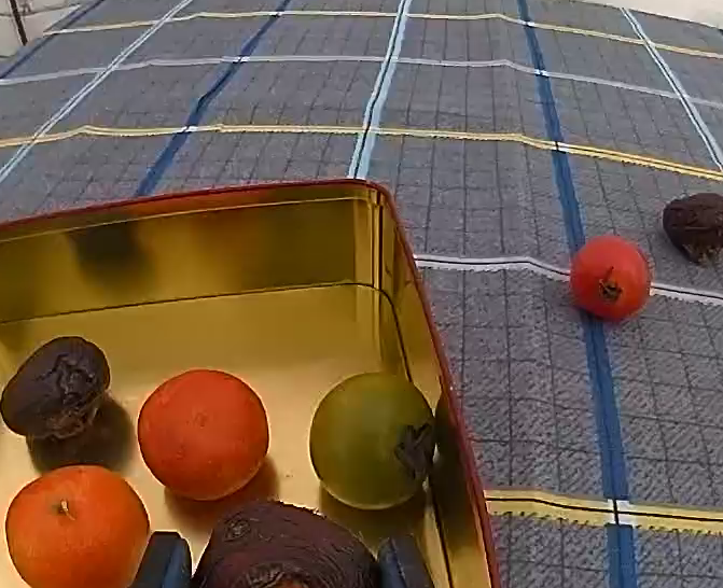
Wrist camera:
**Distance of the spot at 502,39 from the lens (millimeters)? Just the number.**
477

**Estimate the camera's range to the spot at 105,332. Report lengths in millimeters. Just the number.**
241

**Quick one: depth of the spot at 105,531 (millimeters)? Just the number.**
150

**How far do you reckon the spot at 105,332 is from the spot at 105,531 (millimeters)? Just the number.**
108

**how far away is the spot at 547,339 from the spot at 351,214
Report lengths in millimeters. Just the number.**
85

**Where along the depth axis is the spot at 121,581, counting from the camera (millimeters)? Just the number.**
152

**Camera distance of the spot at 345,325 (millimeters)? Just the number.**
244

